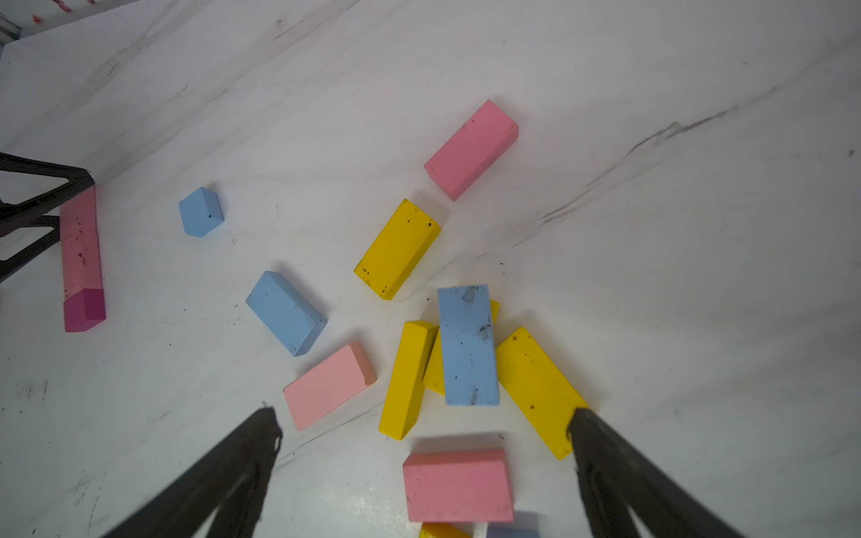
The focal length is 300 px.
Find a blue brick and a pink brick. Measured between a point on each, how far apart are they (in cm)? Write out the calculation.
Blue brick: at (467, 345), depth ~ 16.7 cm
Pink brick: at (459, 484), depth ~ 17.1 cm
Offset across the image ~ 7.5 cm
Depth offset = 17.1 - 16.7 = 0.4 cm
Straight-line distance = sqrt(offset across the image**2 + depth offset**2) = sqrt(7.5**2 + 0.4**2) = 7.5 cm
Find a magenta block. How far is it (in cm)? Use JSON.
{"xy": [84, 309], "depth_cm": 28.1}
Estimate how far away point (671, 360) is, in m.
0.166
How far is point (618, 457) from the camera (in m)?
0.073
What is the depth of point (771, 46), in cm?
17.6
